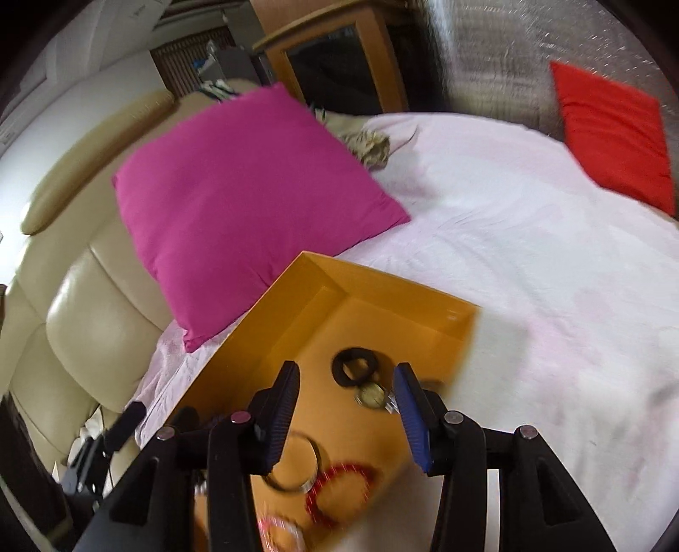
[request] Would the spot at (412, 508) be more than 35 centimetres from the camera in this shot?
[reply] no
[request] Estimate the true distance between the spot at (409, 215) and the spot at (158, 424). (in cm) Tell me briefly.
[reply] approx 51.7 centimetres
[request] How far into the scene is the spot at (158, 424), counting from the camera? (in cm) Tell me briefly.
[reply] Around 28.8 centimetres.
